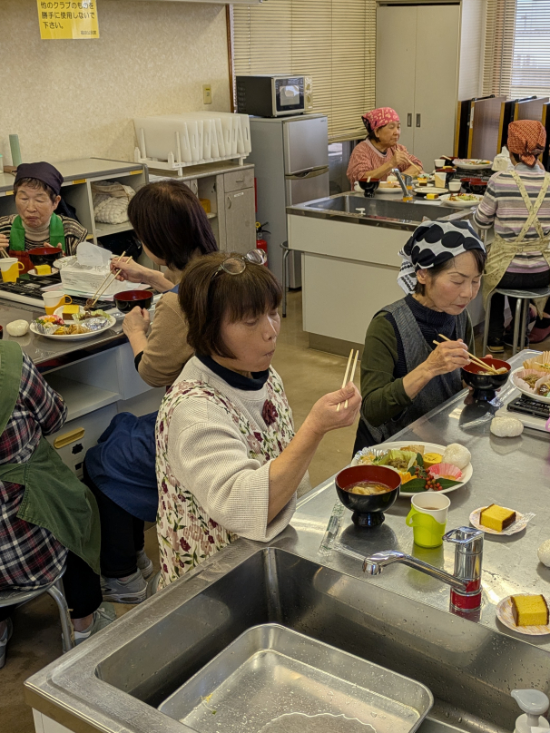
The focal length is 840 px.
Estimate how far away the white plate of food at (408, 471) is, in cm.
202.9
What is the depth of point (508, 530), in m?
1.801
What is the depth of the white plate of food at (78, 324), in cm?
299.8
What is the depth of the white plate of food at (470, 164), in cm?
641.0
